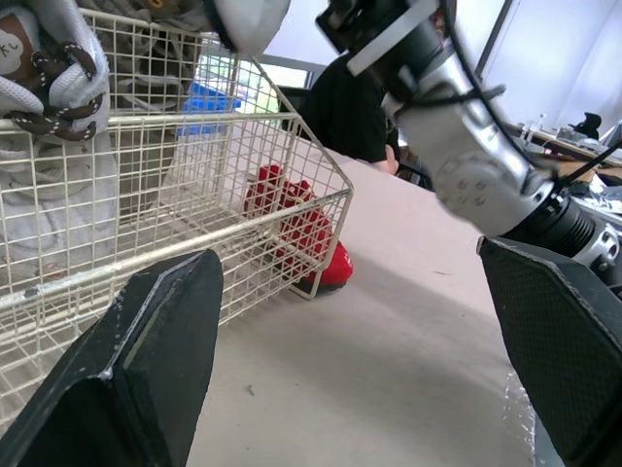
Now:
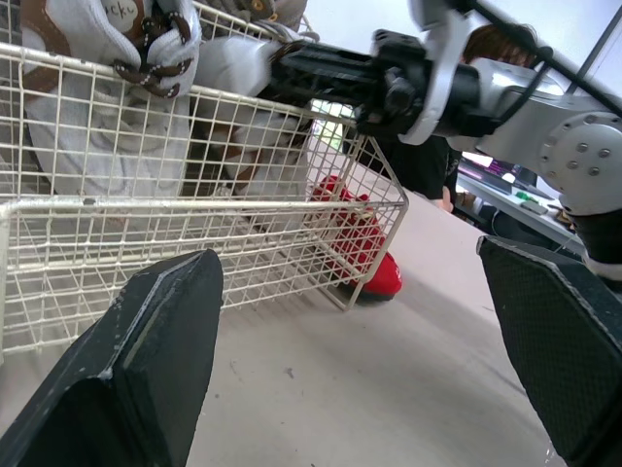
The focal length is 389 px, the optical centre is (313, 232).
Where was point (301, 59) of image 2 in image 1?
moved
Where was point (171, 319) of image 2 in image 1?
on the gripper
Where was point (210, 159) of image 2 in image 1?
[142, 182]
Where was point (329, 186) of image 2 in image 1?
[272, 182]
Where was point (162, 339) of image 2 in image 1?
on the gripper
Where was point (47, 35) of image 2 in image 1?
out of view
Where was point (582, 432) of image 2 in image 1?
on the gripper
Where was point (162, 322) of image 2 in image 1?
on the gripper
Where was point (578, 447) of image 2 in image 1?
on the gripper
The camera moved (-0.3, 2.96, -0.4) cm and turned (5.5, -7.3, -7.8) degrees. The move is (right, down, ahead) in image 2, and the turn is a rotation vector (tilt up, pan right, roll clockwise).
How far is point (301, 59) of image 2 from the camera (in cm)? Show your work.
Same point in image 1: it moved, so can't triangulate
Depth ≈ 22.0 cm
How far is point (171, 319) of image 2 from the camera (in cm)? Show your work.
Same point in image 1: it moves with the camera, so can't triangulate
Depth ≈ 6.5 cm
